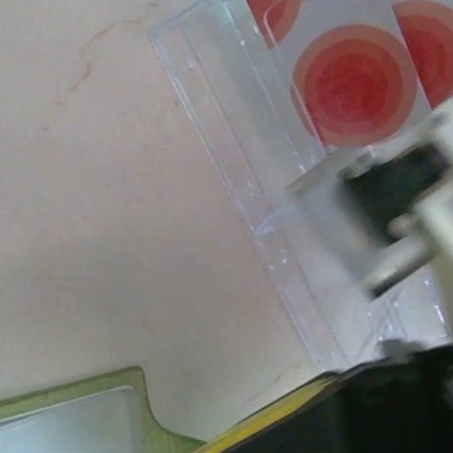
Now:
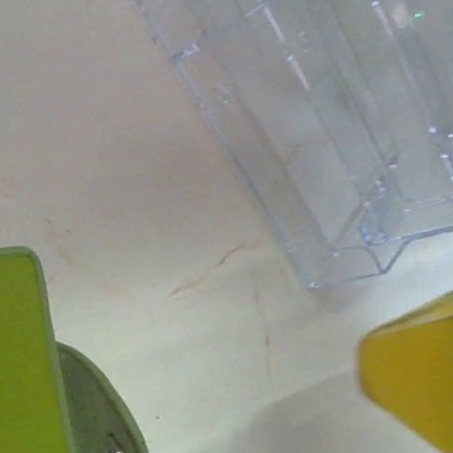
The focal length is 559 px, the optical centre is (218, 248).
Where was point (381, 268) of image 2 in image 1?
hidden
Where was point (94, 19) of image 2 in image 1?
[207, 208]
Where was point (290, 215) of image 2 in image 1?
[323, 344]
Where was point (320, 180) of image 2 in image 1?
[344, 316]
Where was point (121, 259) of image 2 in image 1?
[216, 378]
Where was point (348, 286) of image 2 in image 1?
hidden
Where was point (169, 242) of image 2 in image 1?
[245, 365]
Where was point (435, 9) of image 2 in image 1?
hidden
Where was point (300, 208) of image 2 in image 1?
[330, 338]
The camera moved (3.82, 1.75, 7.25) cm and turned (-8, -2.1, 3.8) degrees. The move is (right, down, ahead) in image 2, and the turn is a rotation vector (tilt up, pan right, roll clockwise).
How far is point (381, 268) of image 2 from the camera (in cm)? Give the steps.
In image 1: hidden, so can't triangulate
Depth by eye ≈ 23.7 cm
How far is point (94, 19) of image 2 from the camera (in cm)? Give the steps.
In image 1: (207, 208)
Lens distortion: small
Without the rotation = (207, 208) rotated by (8, 2.1, -3.8) degrees = (222, 128)
Parallax in x = 222 − 94 = 128 px
Pixels from centre = 222 − 218 = 4 px
Depth = (focal length × move right − pixels from centre × move ahead) / parallax = (559 × 3.82 − 4 × 7.25) / 128 = (2135.38 − 29) / 128 = 2106.38 / 128 = 16.5 cm
